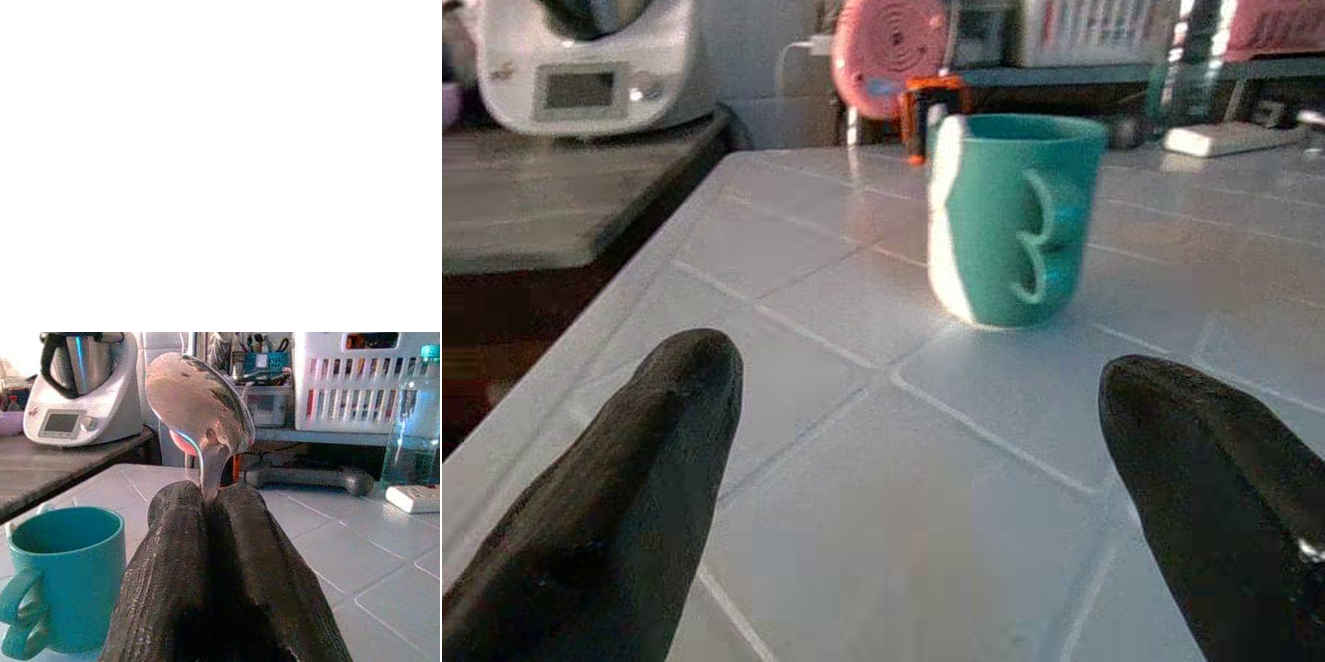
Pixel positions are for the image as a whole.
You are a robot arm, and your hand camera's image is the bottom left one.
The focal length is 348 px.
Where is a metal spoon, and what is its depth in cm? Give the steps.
Position in the image: (196, 403)
Edge pixels: (170, 437), (239, 394)
Size in pixels = √((239 - 170)² + (437 - 394)²) = 81 px
Physical size ≈ 3.0 cm
Distance from the camera = focal length · physical size / size in pixels = 348 · 3.0 / 81 = 12.9 cm
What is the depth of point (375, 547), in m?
0.40
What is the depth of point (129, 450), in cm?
94.4
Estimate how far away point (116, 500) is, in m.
0.56
